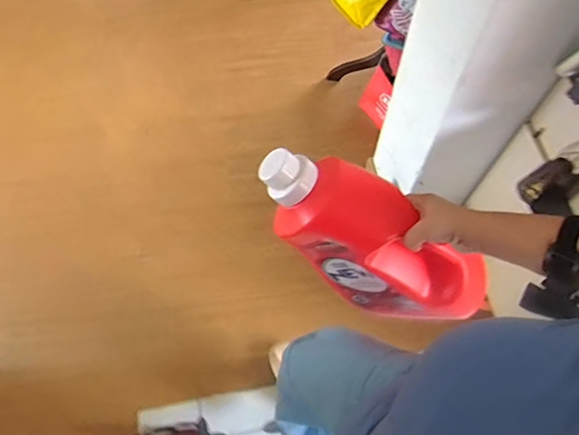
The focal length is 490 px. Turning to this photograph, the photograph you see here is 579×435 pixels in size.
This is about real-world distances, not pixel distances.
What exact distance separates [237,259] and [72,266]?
550 mm

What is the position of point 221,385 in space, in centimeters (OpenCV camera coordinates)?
(-20.5, 50.7, 146.8)

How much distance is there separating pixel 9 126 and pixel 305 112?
1.10m

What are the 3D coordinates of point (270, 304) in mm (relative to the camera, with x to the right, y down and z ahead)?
(-61, 271, 1528)

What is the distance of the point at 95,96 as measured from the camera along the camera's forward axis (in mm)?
1911

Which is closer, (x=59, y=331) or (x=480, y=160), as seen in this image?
(x=480, y=160)

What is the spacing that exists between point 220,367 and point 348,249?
0.98 meters

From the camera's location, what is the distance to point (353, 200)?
2.107 feet

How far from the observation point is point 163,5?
2065 mm

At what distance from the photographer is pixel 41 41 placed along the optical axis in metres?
1.97

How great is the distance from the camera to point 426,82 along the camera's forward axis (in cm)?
105.7

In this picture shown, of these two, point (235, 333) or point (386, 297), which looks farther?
point (235, 333)

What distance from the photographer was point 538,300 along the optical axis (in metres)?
0.53

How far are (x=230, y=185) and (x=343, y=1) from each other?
0.69 m

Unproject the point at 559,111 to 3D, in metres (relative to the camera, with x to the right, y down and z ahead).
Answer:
(0.529, -0.208, 0.956)

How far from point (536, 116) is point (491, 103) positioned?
142 mm

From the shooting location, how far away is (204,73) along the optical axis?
6.245 ft

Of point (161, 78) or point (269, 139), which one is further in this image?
point (161, 78)

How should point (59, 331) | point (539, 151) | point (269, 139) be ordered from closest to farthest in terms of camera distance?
point (539, 151) → point (59, 331) → point (269, 139)

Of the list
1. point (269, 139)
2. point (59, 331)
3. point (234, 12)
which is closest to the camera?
point (59, 331)

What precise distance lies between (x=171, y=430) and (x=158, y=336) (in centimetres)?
28.3

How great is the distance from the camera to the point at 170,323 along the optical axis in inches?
60.78

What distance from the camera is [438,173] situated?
1.23 metres
